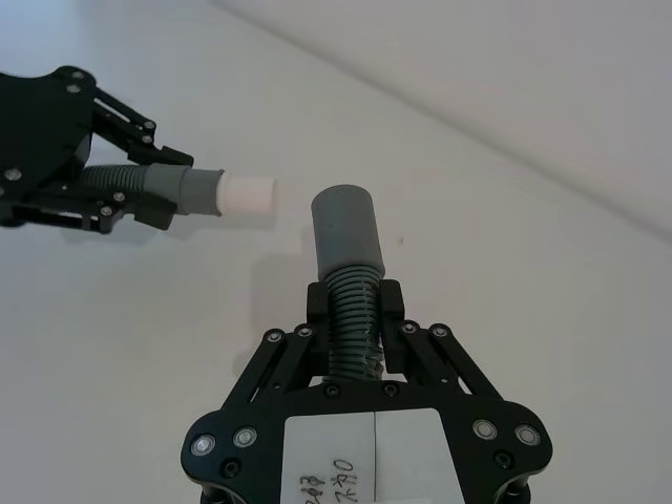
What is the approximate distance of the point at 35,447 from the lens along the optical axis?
0.590 ft

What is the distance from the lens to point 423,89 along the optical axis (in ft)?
1.098

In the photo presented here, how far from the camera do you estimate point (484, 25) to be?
0.334 m

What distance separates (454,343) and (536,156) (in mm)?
210

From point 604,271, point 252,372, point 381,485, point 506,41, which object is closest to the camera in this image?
point 381,485

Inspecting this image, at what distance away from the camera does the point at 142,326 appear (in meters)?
0.211

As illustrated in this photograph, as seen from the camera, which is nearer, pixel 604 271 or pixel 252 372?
pixel 252 372

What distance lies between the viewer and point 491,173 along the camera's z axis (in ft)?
0.927

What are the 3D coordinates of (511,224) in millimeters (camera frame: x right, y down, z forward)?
(110, -18, 260)

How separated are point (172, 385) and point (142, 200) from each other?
3.50 inches

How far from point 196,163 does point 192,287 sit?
0.092 m

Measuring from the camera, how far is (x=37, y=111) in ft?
0.562

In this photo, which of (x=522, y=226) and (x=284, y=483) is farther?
(x=522, y=226)

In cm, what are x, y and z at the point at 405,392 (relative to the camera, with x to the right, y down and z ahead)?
(1.9, 3.9, 11.4)

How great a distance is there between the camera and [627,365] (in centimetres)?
21.7

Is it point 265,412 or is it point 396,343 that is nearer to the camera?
point 265,412

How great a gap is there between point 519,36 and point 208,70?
247 millimetres

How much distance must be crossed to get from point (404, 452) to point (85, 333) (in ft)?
0.594

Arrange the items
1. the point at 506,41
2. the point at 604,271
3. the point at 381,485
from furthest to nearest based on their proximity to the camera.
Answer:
the point at 506,41
the point at 604,271
the point at 381,485

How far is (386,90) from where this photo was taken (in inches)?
12.90

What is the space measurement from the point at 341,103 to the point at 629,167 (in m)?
0.218

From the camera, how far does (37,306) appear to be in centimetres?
21.3

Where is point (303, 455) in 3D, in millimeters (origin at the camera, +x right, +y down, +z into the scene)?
(-8, 48, 97)
